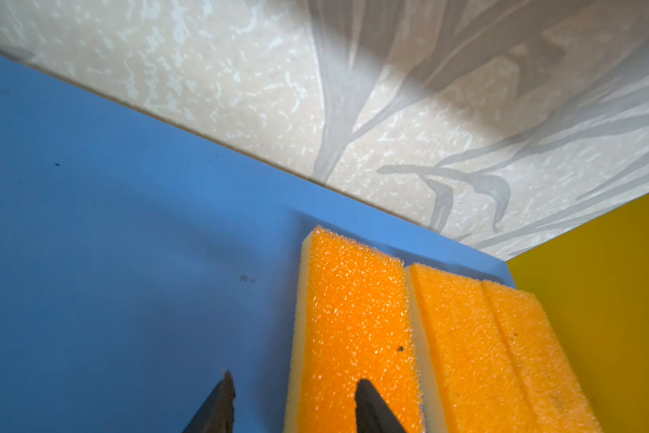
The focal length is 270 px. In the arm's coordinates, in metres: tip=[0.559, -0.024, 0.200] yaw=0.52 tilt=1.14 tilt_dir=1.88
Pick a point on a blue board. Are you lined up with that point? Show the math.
Blue board: pixel (106, 240)
Spot straight below the gripper: (254, 411)
Offset right in the picture ≈ -0.083 m
Offset up in the picture ≈ 0.066 m
Picture right, in the arm's axes = (cos(yaw), sin(yaw)) = (cos(0.52), sin(0.52)) = (0.868, 0.497)
Picture up, in the arm's axes = (-sin(yaw), cos(yaw)) = (-0.497, 0.868)
Move = offset right · picture right + offset up · picture up = -0.083 · (0.868, 0.497) + 0.066 · (-0.497, 0.868) = (-0.105, 0.016) m
New position = tip + move = (0.559, -0.024) + (-0.105, 0.016) = (0.454, -0.008) m
Length of the move = √((-0.105)² + 0.016²) = 0.106 m
Lined up (within 0.02 m)? 0.106 ≥ 0.02, so no
